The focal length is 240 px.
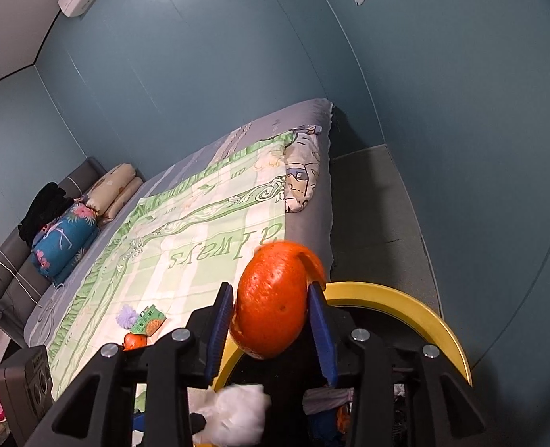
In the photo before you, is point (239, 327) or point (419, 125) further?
point (419, 125)

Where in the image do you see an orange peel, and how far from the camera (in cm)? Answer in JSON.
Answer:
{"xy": [270, 305], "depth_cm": 10.9}

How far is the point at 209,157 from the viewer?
141.4 cm

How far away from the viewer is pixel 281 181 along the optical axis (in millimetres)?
645

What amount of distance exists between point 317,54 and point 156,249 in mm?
1380

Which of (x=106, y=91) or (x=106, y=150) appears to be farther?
(x=106, y=150)

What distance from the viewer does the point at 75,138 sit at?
1.95 metres

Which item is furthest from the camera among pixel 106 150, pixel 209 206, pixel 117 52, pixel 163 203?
pixel 106 150

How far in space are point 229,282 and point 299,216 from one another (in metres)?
0.21

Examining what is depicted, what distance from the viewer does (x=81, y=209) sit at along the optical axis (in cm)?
142.4

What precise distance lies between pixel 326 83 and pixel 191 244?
129.3 cm

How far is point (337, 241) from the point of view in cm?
107.2

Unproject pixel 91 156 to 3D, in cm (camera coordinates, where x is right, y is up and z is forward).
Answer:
(-205.4, 75.8, 208.6)

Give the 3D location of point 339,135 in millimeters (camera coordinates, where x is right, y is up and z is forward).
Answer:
(445, 598, 1556)

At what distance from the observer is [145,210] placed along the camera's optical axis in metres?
1.17

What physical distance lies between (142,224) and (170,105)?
3.598ft

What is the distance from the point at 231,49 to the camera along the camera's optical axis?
127.5 cm

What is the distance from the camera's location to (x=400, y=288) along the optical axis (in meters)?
0.75
